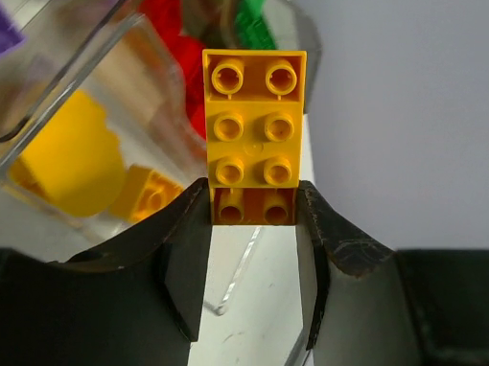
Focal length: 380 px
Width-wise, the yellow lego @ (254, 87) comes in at 3.3 cm.
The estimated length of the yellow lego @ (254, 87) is 6.3 cm.
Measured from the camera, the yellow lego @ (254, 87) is 12.7 cm away.
